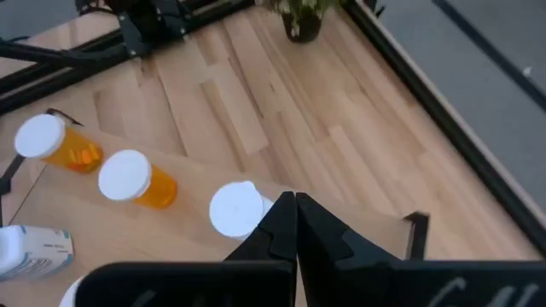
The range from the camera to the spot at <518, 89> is 133.4 centimeters.
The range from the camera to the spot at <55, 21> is 188.5 centimeters.
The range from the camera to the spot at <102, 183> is 23.4 centimeters.
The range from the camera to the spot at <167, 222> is 28.4 centimeters.
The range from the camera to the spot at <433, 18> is 154.8 centimeters.
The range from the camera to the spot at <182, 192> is 29.4 centimeters.
